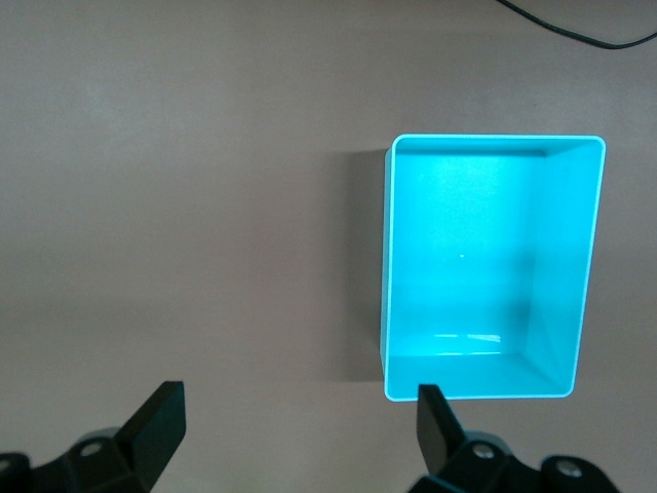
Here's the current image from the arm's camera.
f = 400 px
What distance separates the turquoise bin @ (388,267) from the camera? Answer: It's 466 mm away.
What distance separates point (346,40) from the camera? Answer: It's 499 mm away.
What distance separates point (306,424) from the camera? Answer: It's 602 mm away.
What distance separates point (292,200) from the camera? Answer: It's 536 mm away.
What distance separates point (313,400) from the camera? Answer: It's 594 mm away.
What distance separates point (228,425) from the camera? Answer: It's 599 mm away.
